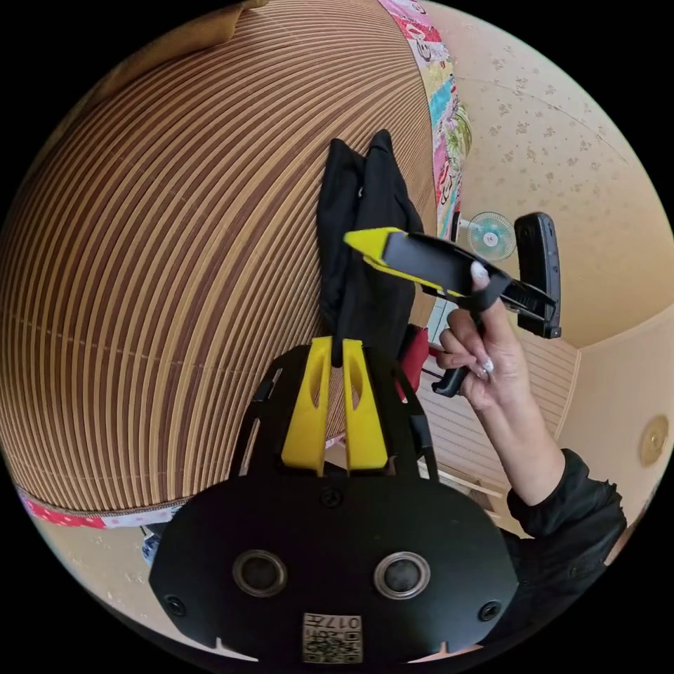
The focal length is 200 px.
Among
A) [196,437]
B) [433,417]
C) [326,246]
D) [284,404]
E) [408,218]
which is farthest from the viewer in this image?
[433,417]

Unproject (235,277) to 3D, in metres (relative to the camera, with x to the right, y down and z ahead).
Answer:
(-0.073, -0.047, 0.123)

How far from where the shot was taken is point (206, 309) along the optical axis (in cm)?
11.3

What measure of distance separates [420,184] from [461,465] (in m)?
2.993

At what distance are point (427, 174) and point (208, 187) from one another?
0.584 m

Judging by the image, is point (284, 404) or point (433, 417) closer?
point (284, 404)

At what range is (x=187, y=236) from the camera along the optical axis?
83 millimetres

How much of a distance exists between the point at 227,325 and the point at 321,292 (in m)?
0.105

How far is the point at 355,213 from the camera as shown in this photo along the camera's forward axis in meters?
0.184

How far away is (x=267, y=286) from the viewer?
150mm

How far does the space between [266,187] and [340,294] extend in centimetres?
12.3

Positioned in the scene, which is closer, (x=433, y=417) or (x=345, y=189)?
(x=345, y=189)

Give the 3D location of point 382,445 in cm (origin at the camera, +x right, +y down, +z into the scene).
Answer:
(1.6, 3.7, 6.7)

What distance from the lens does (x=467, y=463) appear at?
204.3cm

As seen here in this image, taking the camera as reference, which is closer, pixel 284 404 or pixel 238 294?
pixel 284 404

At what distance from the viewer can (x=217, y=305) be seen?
4.67 inches

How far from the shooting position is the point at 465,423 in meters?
2.143

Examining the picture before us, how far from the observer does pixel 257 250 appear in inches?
5.06

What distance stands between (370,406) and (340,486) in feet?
0.125

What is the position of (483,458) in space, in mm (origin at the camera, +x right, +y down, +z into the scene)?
(1915, 1521, 1966)

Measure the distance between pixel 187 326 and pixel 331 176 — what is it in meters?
0.174

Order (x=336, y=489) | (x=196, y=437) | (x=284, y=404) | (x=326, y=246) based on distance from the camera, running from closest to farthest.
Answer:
(x=336, y=489)
(x=284, y=404)
(x=196, y=437)
(x=326, y=246)

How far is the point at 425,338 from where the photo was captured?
30.01 inches
